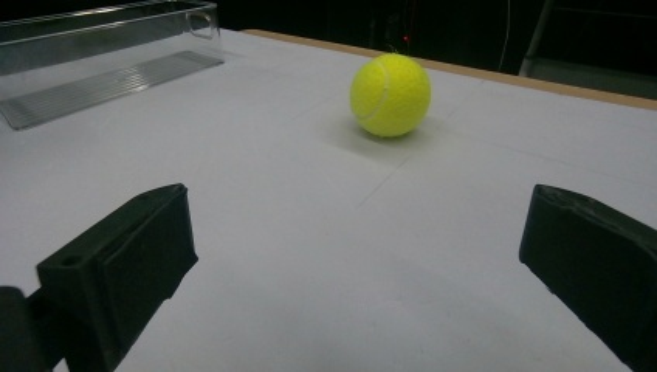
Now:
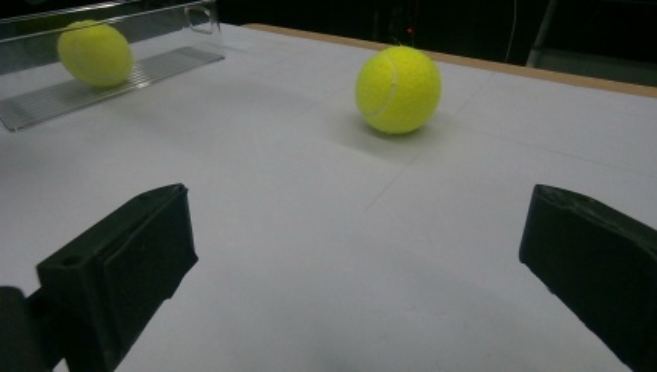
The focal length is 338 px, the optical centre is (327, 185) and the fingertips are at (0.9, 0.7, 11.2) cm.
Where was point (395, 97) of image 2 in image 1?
[387, 101]
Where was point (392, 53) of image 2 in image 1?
[385, 60]
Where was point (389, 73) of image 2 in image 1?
[382, 78]
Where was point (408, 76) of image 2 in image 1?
[399, 82]
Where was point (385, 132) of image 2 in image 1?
[377, 135]
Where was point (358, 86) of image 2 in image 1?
[352, 90]
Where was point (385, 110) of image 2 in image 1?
[377, 114]
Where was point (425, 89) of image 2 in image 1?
[415, 94]
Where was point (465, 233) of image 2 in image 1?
[454, 233]
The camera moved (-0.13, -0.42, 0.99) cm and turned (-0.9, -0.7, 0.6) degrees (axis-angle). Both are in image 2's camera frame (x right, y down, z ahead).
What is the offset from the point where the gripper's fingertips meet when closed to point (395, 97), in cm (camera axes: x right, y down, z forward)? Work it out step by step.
Match in image 1: (387, 101)
Lens distortion: small
Without the rotation = (387, 101) rotated by (0.9, 0.7, -0.6) degrees = (391, 94)
Shift in x = 391 - 395 = -4 px, too small to triangulate
Estimated depth ≈ 23.8 cm
Right of the camera = (x - centre x) · depth / focal length = (395 - 327) · 23.8 / 338 = 4.8 cm
Down from the camera = (y - centre y) · depth / focal length = (97 - 185) · 23.8 / 338 = -6.2 cm
From the fingertips = (right, down, depth) - fingertips = (4.8, -6.2, 23.8) - (0.9, 0.7, 11.2) = (3.9, -6.9, 12.6) cm
Between the fingers? no
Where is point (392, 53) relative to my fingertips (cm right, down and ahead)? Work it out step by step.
Match in image 1: (385, 60)
Lens distortion: small
Without the rotation = (385, 60) rotated by (0.9, 0.7, -0.6) degrees = (388, 53)
Shift in x = 388 - 392 = -4 px, too small to triangulate
Estimated depth ≈ 24.2 cm
Right of the camera = (x - centre x) · depth / focal length = (392 - 327) · 24.2 / 338 = 4.7 cm
Down from the camera = (y - centre y) · depth / focal length = (53 - 185) · 24.2 / 338 = -9.5 cm
From the fingertips = (right, down, depth) - fingertips = (4.7, -9.5, 24.2) - (0.9, 0.7, 11.2) = (3.8, -10.2, 13.0) cm
Between the fingers? no
